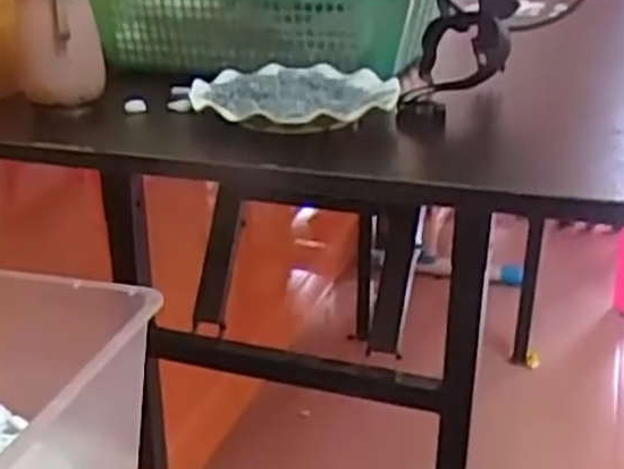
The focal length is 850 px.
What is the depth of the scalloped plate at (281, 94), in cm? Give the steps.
Edges: (188, 94), (399, 94)
Physical size ≈ 18.7 cm
Size in the image = 399 − 188 = 211 px
Depth = focal length × physical size ÷ size in the image = 850 × 18.7 ÷ 211 = 75.3 cm
